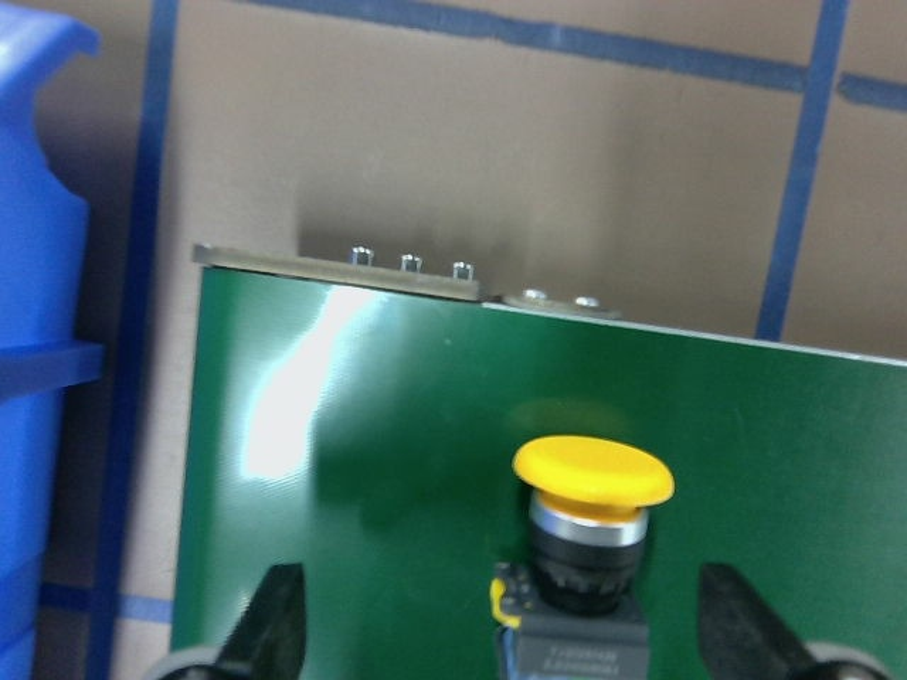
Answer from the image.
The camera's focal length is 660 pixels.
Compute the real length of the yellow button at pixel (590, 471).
1.7 inches.
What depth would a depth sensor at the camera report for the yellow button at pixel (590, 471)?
6.9 inches.
